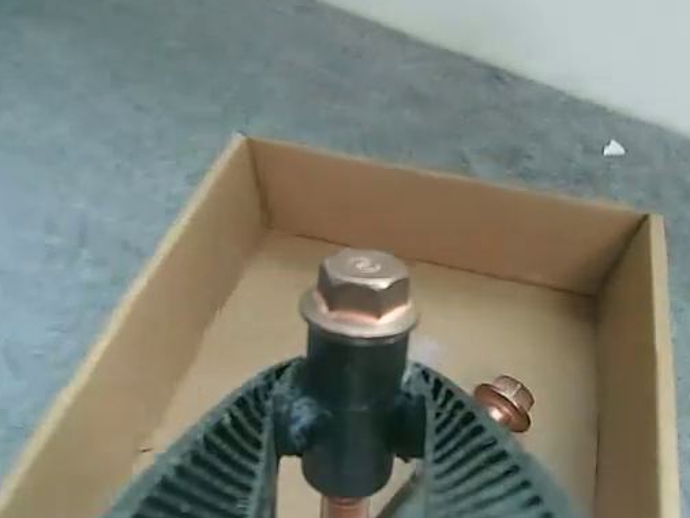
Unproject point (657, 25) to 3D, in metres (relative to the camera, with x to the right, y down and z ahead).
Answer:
(0.146, -0.109, 0.278)

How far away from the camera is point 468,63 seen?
1.132 feet

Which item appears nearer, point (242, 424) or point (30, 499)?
point (242, 424)

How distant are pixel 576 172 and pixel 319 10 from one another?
0.20 metres

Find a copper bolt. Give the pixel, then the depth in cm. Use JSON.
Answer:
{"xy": [357, 296], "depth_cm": 10.1}

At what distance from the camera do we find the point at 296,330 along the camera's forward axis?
0.752 ft

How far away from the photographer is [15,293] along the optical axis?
249 millimetres

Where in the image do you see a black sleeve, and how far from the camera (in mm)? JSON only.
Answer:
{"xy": [349, 405], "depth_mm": 105}

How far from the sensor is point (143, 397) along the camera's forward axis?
0.638ft

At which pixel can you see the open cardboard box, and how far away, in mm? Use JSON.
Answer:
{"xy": [441, 221], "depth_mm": 228}

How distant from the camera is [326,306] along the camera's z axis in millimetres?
105

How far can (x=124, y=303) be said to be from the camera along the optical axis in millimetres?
179

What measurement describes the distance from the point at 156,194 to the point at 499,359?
0.548 ft

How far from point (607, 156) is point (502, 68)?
0.278ft

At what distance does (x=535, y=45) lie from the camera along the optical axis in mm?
322

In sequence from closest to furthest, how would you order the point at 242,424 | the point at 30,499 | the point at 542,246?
the point at 242,424 → the point at 30,499 → the point at 542,246

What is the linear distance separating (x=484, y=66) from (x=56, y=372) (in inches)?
10.31

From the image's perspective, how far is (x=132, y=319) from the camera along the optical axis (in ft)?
0.59

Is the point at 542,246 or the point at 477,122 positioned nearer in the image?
the point at 542,246

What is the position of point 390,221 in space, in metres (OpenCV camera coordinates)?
(0.018, -0.014, 0.235)
